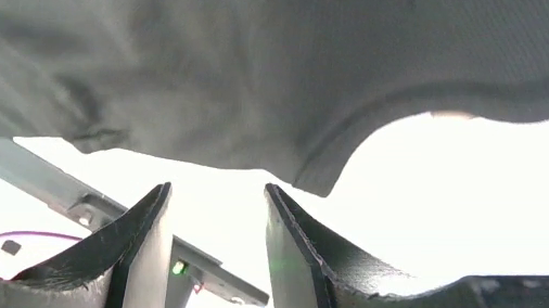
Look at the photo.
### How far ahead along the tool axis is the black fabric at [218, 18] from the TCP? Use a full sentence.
Along the gripper's pointing direction, the black fabric at [218, 18] lies ahead of the fingertips by 1.5 inches.

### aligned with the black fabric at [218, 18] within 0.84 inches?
no

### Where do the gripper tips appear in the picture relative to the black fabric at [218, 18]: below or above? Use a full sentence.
In the picture, the gripper tips are below the black fabric at [218, 18].

